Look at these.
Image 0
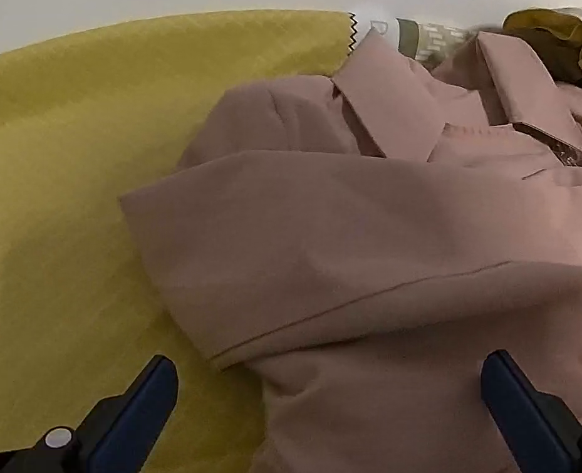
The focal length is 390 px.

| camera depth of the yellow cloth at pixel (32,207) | 0.188 m |
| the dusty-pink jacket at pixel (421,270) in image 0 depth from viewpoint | 0.119 m |
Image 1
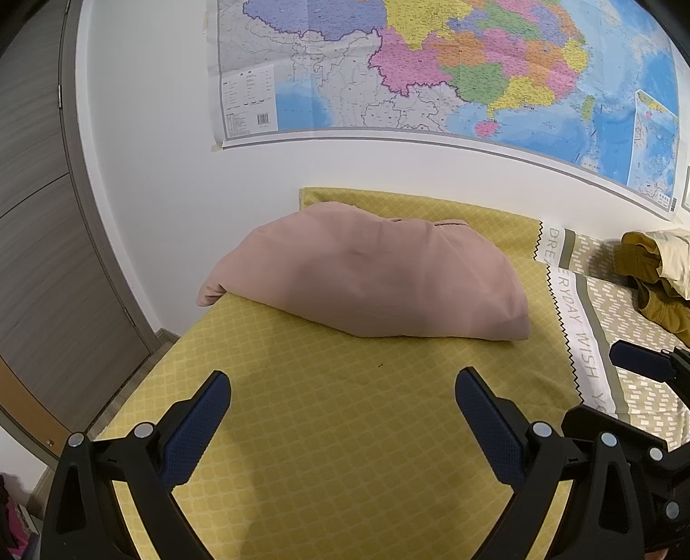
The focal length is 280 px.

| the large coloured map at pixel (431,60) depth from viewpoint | 0.293 m |
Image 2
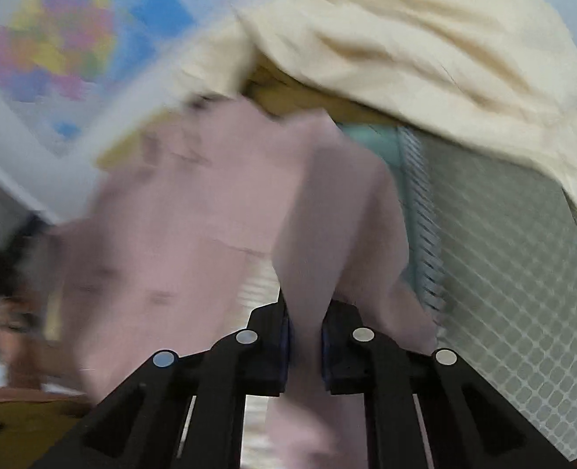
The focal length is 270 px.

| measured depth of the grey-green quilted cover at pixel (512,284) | 0.122 m |
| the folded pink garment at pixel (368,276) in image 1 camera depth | 0.258 m |
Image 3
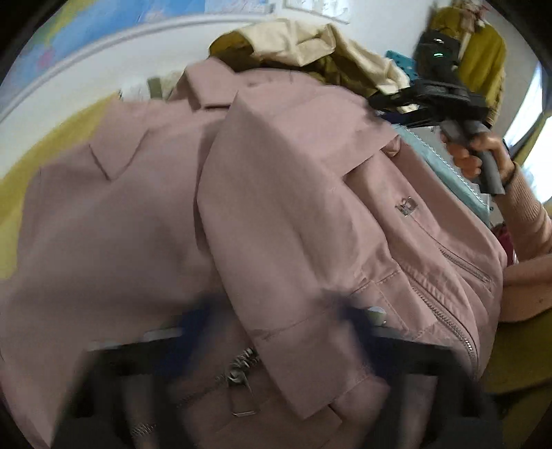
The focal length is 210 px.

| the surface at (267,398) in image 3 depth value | 0.090 m |
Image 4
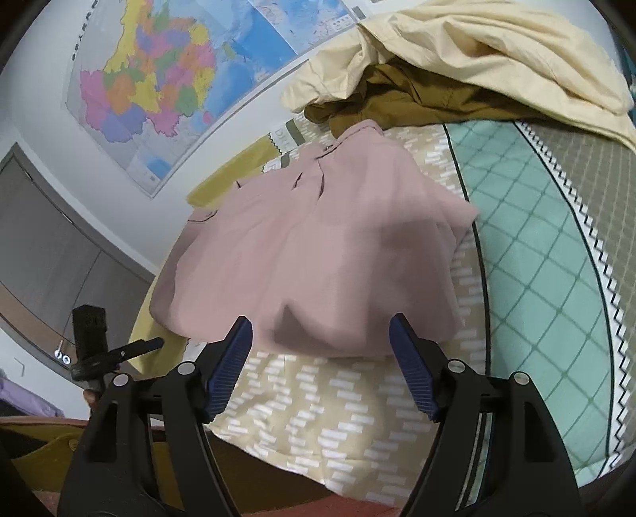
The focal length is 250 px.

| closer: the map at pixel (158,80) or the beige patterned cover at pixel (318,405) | The beige patterned cover |
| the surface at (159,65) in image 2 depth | 0.391 m |
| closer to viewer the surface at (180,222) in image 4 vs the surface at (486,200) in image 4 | The surface at (486,200) in image 4 |
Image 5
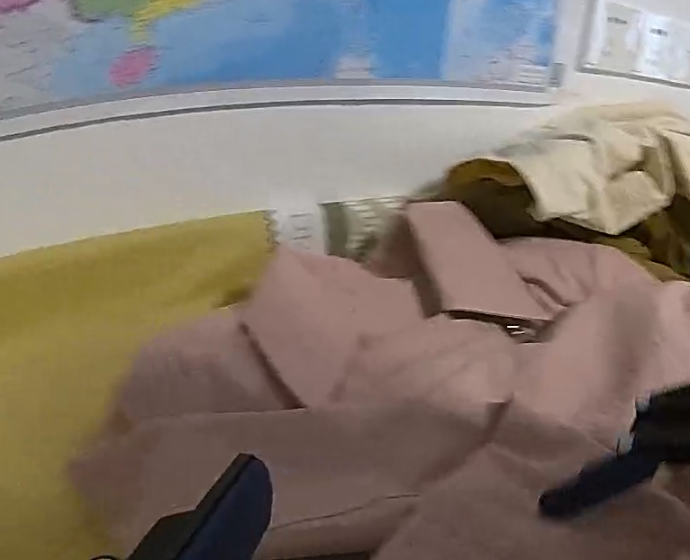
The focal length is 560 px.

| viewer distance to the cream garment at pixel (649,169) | 0.423 m |
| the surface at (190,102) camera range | 0.409 m |
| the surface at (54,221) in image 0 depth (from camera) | 0.182 m |
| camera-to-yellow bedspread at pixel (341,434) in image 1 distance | 0.163 m |
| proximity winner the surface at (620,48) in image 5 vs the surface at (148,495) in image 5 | The surface at (148,495) in image 5 |
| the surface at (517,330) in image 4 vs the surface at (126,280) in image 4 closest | The surface at (517,330) in image 4 |
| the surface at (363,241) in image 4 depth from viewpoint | 0.142 m |
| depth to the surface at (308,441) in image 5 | 0.245 m |
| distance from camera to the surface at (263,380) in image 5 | 0.316 m |
